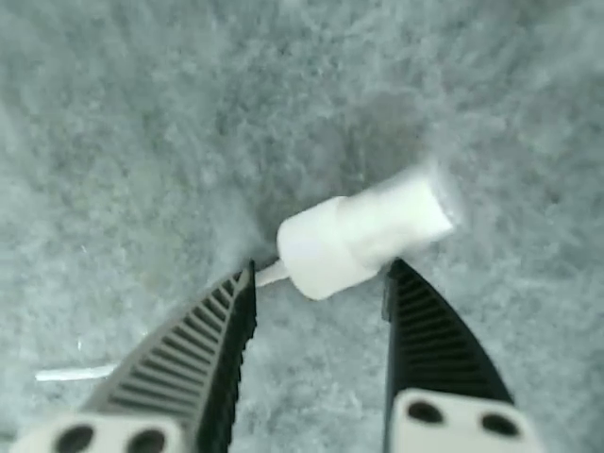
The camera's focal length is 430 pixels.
How far are the surface at x=140, y=307 and the surface at x=290, y=69 from each other?
Answer: Approximately 3.3 in.
Give an estimate of the distance between the surface at x=309, y=122 and the surface at x=133, y=237.
Answer: Approximately 2.3 in.
Along the viewing direction, how far away is the surface at x=290, y=26?
Answer: Looks like 4.1 in.
is the surface at x=209, y=20 nearer to camera compared to the surface at x=140, y=307
Answer: yes
